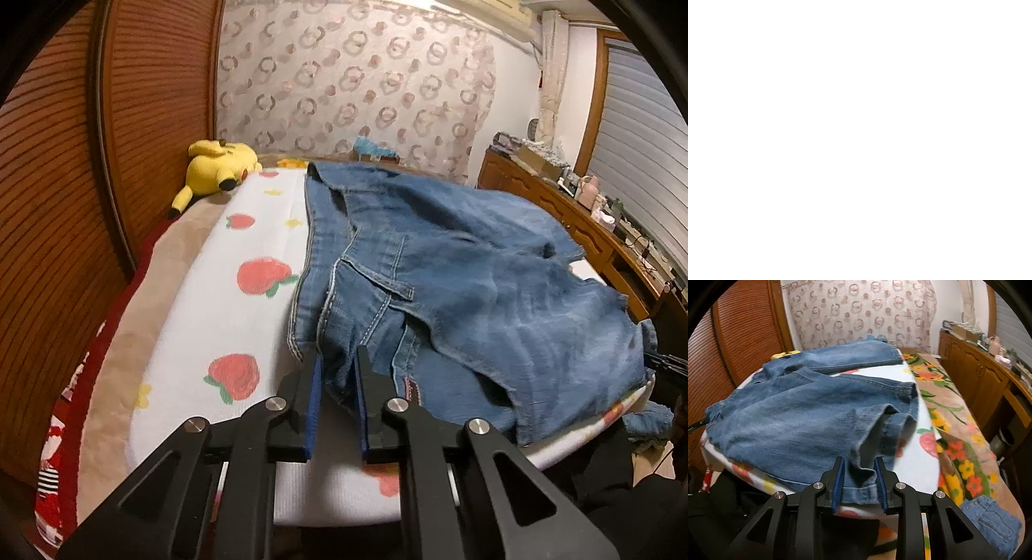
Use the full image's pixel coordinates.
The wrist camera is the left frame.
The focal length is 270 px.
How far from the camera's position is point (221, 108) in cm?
149.1

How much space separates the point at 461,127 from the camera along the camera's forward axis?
5.425 ft

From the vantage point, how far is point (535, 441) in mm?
115

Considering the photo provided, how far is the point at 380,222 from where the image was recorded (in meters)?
0.28

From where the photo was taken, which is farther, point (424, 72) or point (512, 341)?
point (424, 72)

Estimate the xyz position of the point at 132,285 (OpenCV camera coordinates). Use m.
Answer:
(-0.463, -0.011, 0.471)

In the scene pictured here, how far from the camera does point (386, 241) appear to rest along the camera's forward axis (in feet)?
0.79

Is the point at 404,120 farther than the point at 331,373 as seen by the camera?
Yes

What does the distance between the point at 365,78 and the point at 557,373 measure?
204.8 cm

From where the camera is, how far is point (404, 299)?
18.1 centimetres

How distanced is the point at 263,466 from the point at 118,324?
1.758ft

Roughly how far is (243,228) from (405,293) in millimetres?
176

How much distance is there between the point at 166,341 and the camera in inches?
5.99

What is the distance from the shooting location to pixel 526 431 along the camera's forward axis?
0.386 feet

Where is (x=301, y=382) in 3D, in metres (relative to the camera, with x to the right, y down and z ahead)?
(-0.013, 0.032, 0.089)

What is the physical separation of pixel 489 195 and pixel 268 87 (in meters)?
1.79

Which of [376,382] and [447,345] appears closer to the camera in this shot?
[376,382]
